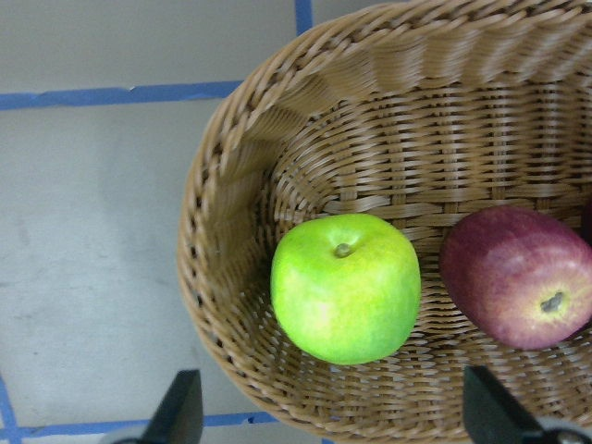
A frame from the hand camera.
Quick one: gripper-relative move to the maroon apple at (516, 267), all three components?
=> It needs 100 mm to the right, 27 mm up and 65 mm forward.
